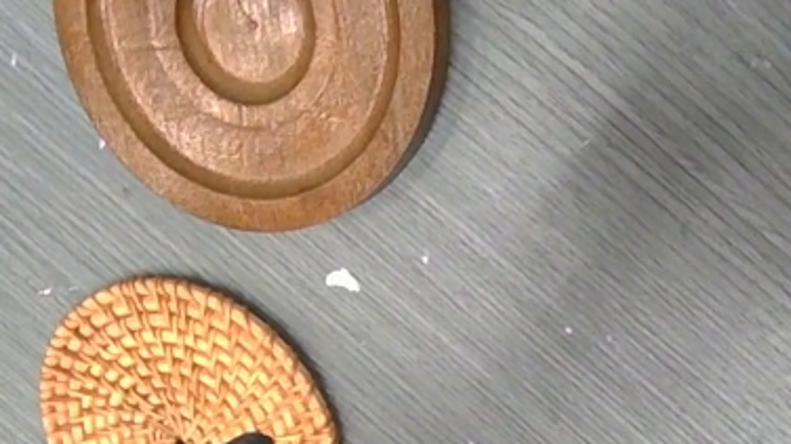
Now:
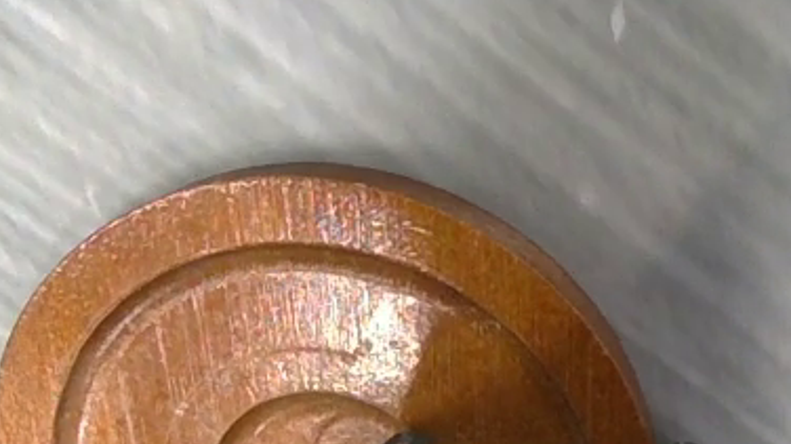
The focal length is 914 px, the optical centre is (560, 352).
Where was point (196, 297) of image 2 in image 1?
out of view
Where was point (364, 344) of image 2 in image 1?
out of view
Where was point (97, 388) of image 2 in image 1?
out of view
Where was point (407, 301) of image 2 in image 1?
out of view
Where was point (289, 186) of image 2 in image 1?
out of view
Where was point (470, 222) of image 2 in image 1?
out of view
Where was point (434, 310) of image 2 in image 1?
out of view
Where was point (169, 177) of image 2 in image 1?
out of view
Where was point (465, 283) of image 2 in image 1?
out of view
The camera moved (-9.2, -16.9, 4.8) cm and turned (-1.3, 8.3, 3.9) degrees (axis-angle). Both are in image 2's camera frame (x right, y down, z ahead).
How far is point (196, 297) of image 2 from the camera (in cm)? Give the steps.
Match in image 1: out of view, so can't triangulate
Depth by eye: about 14.0 cm
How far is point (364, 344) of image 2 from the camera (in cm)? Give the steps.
Match in image 1: out of view, so can't triangulate
Depth by eye: about 14.0 cm
